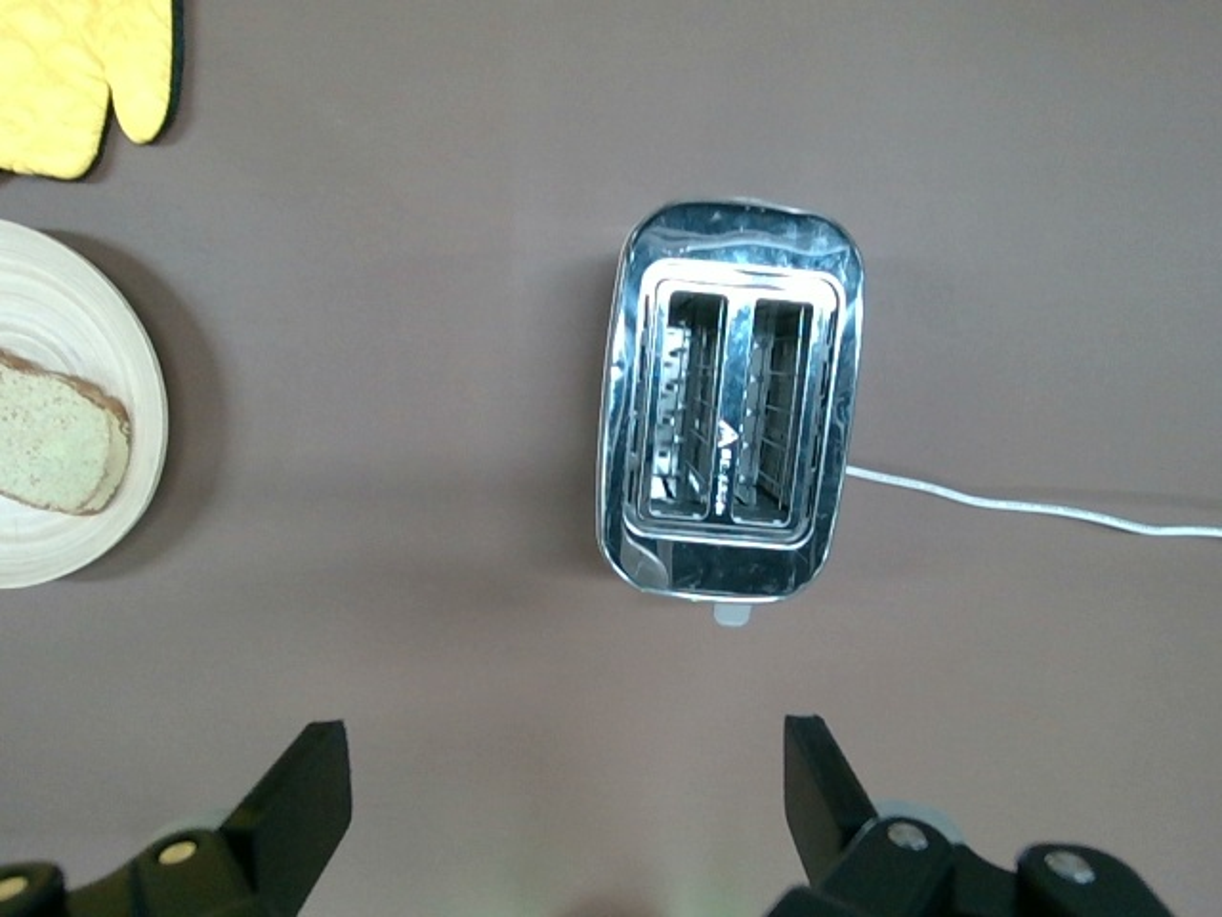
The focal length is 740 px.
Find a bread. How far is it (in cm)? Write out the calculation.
Position in the image: (65, 434)
Opposite edges: (64, 375), (64, 512)
Apparent size = 512 − 375 = 137 px
True size ≈ 11.4 cm
Distance = focal length × true size ÷ apparent size = 740 × 11.4 ÷ 137 = 61.6 cm
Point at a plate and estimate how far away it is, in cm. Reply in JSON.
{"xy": [65, 319], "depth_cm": 60.1}
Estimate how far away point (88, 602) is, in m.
0.653
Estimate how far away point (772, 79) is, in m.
0.598
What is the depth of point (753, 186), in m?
0.609
